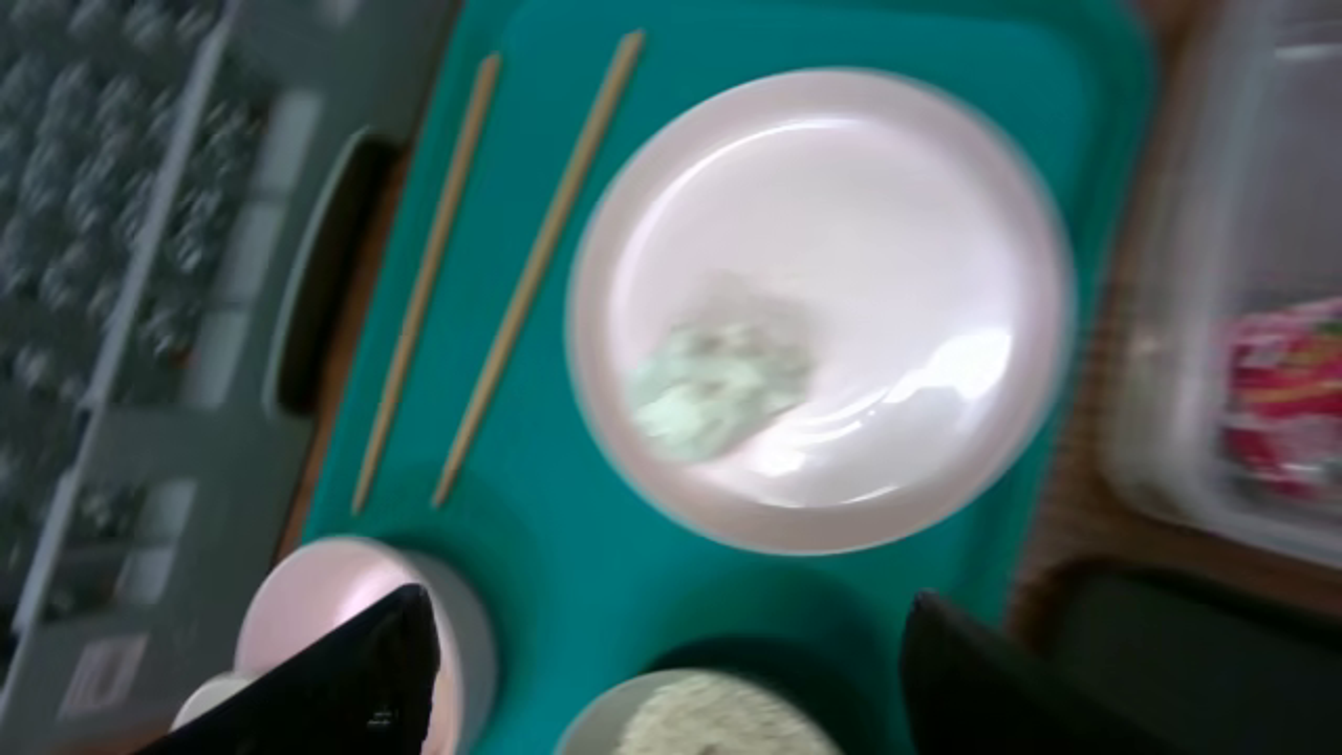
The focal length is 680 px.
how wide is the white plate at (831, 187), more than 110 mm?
Yep
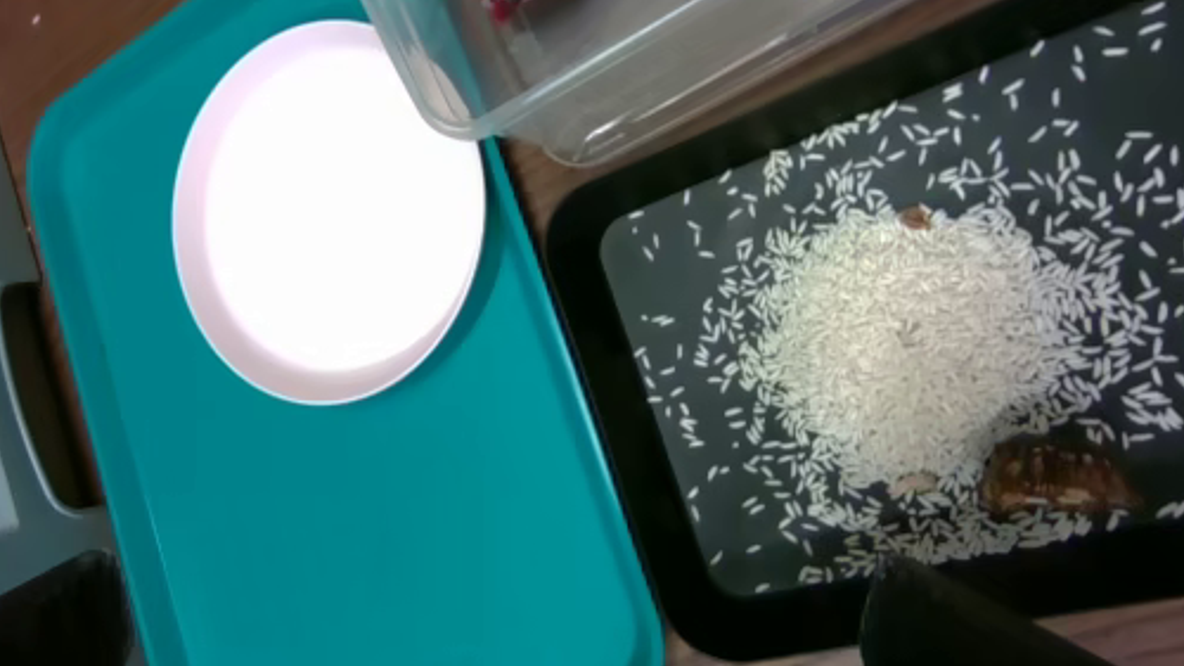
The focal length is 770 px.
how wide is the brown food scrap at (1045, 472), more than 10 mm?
Yep
